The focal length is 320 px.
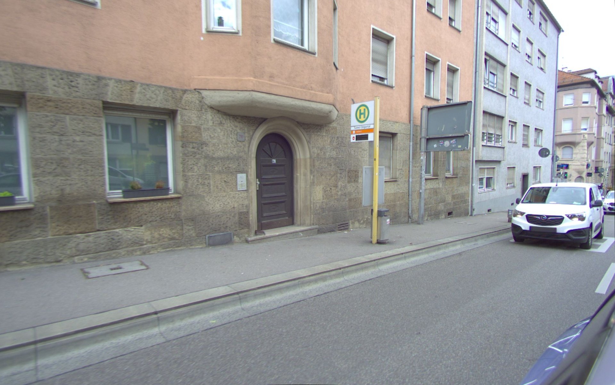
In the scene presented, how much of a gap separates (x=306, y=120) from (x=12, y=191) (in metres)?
5.63

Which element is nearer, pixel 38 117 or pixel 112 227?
pixel 38 117

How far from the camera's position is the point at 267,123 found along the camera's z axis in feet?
23.4

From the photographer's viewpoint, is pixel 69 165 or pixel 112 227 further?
pixel 112 227

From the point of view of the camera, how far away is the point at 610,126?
54.2 metres

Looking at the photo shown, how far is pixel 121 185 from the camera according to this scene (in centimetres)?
563

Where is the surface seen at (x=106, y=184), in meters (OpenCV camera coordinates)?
(-3.18, -0.07, 5.12)

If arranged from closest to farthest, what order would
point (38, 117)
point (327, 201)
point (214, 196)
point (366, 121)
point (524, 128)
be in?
1. point (38, 117)
2. point (214, 196)
3. point (366, 121)
4. point (327, 201)
5. point (524, 128)

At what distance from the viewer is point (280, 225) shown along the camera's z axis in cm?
794

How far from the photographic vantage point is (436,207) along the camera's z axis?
12784mm

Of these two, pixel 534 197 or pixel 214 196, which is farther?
pixel 534 197

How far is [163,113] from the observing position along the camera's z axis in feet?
19.5

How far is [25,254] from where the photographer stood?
4512mm

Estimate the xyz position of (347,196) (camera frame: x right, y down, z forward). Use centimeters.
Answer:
(125, 21, 911)

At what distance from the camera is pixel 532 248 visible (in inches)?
327

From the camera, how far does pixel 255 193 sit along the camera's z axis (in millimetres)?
7168

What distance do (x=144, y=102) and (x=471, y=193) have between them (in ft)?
48.2

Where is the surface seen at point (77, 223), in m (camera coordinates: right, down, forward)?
(-3.48, 0.51, 4.90)

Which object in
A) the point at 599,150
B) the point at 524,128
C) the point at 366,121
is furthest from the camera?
the point at 599,150

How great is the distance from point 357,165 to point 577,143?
45.4m

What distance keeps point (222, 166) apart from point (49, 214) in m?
2.88

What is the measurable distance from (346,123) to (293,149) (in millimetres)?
1888

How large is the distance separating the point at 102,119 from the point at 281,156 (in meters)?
4.46
